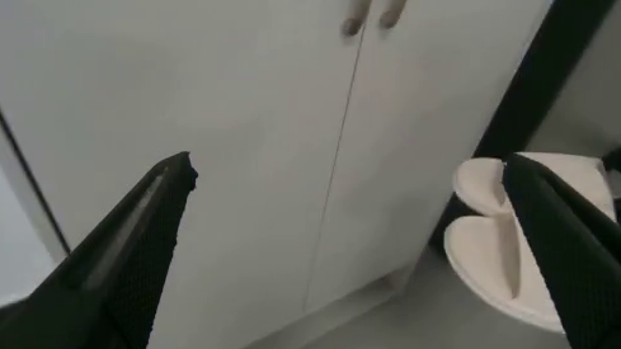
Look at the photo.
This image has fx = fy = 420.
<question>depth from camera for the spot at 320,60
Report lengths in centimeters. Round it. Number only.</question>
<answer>40</answer>
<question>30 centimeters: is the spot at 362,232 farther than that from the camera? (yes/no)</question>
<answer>Yes</answer>
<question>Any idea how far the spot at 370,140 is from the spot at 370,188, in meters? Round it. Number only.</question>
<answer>0.09</answer>
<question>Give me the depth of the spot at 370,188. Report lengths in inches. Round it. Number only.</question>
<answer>23</answer>
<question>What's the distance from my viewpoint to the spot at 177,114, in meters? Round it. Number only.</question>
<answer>0.34</answer>
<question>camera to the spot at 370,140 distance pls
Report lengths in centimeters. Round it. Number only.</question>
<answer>52</answer>
